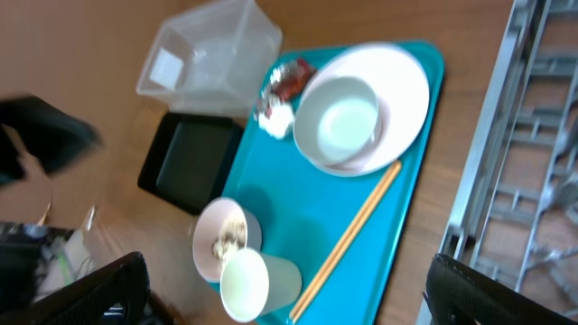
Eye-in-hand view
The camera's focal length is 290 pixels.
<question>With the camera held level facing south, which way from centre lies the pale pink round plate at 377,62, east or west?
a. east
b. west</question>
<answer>b</answer>
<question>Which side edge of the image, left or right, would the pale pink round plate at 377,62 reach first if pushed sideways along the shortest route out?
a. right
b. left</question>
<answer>a</answer>
